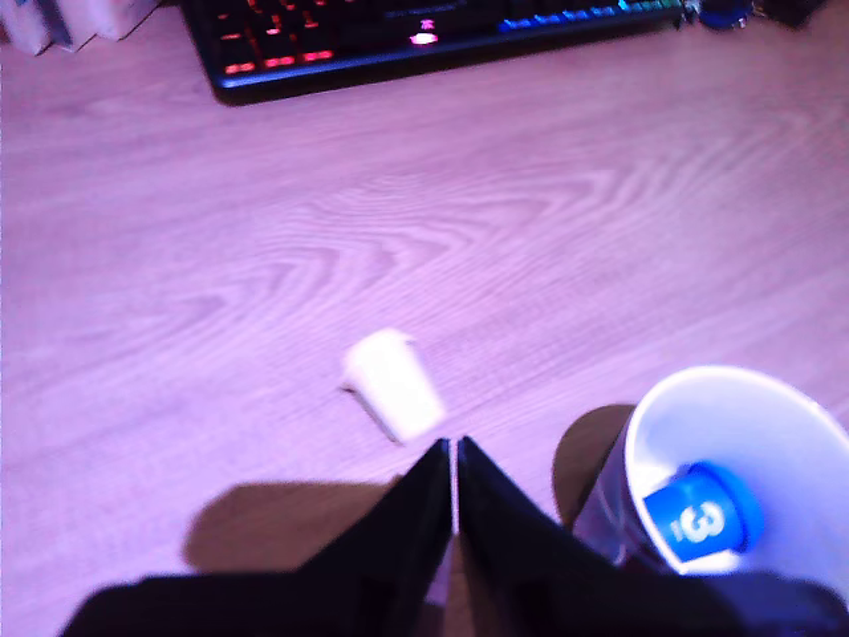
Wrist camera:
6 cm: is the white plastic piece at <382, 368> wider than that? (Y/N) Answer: N.
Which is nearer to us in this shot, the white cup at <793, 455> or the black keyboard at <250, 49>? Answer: white cup
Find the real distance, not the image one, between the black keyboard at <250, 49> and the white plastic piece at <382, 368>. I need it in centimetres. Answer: 22.2
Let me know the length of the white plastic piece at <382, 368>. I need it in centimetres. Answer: 4.7
